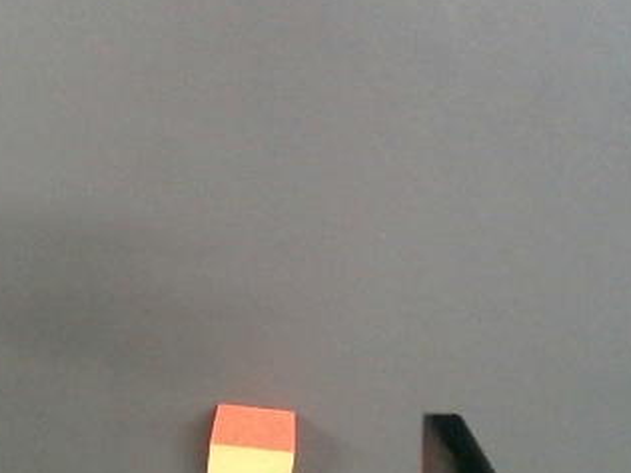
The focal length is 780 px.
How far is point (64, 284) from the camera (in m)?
0.60
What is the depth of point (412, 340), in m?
0.59
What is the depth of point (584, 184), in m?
0.56
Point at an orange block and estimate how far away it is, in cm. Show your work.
Position in the image: (250, 470)
Edges: (206, 462), (293, 471)
Size in pixels = sqrt((293 - 206)^2 + (471 - 462)^2) = 87 px
True size ≈ 6.2 cm
Distance = focal length * true size / size in pixels = 780 * 6.2 / 87 = 55.6 cm
